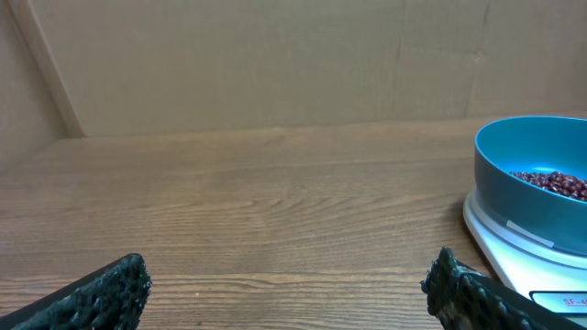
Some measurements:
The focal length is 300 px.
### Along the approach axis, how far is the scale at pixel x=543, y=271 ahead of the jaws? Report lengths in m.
Measured along the approach axis, the fingertips are short of the scale at pixel x=543, y=271 by 0.115 metres.

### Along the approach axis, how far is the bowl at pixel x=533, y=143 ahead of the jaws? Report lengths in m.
Measured along the approach axis, the fingertips are short of the bowl at pixel x=533, y=143 by 0.242 metres.

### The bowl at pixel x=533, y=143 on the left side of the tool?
No.

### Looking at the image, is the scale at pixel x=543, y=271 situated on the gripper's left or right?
From the hand's current position, the scale at pixel x=543, y=271 is to the right.

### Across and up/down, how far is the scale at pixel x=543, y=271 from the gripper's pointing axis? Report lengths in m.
To center the scale at pixel x=543, y=271 on the tool axis, the gripper moves 0.211 metres right and 0.118 metres down.

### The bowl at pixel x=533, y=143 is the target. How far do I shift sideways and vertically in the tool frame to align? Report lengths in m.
The alignment correction needed for the bowl at pixel x=533, y=143 in the tool frame is 0.271 metres right and 0.052 metres down.

